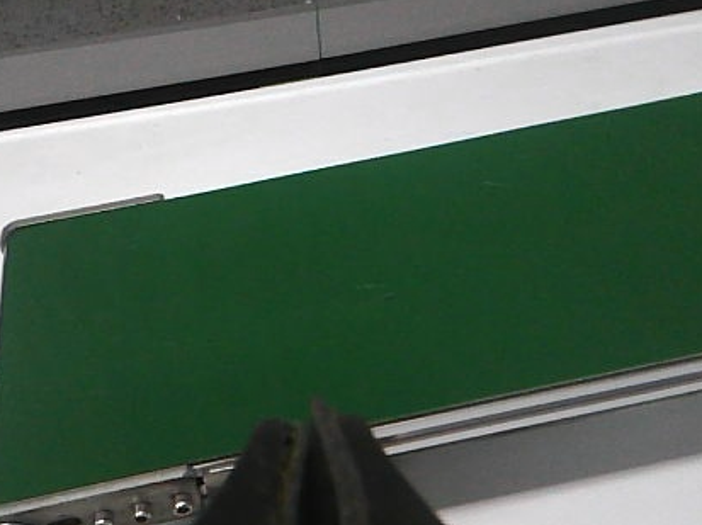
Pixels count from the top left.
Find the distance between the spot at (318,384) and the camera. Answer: 12.5in
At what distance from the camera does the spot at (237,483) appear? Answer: 3.8in
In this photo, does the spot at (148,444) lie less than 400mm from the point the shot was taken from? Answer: yes
